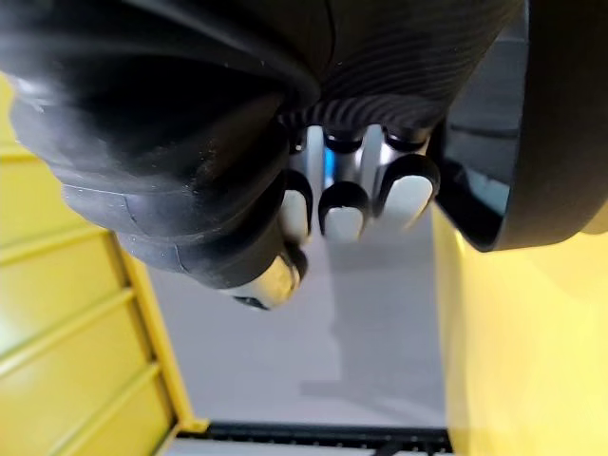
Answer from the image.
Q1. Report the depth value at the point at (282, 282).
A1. 0.106 m

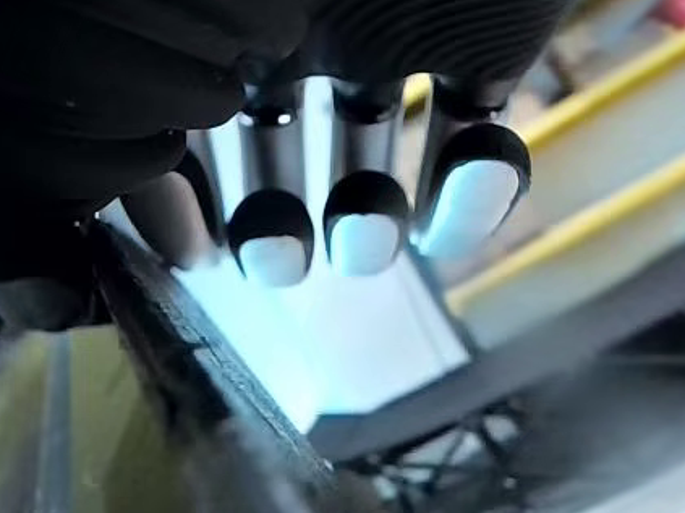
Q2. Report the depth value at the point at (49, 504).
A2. 0.081 m

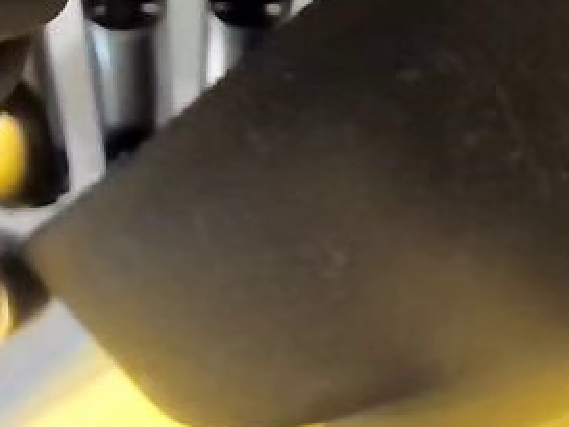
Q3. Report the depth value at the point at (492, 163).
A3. 0.080 m

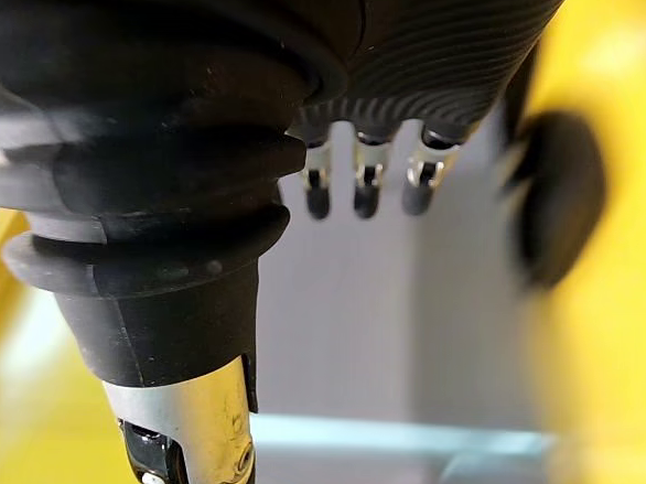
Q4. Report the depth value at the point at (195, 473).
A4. 0.087 m

